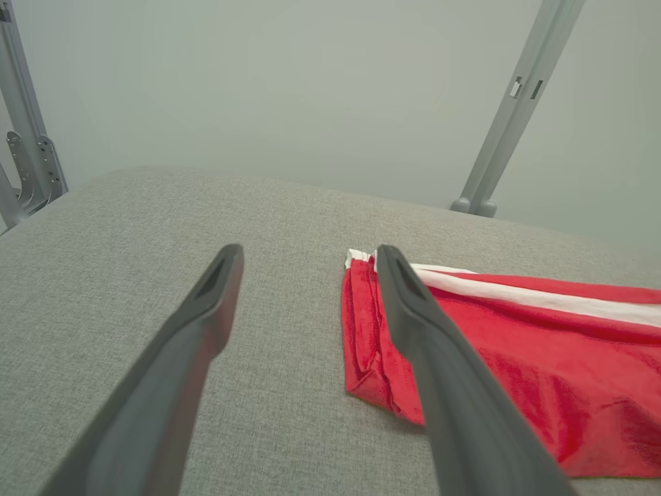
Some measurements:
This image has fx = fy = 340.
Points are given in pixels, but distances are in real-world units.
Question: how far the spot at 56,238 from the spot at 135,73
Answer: 43.1 cm

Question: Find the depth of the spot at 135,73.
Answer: 55.4 cm

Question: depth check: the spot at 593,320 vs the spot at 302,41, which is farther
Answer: the spot at 302,41

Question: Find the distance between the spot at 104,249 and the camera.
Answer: 26.6 cm

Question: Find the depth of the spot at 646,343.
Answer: 27.0 cm

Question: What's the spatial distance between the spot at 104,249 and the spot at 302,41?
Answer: 45.2 cm

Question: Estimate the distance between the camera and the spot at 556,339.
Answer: 26.3 cm

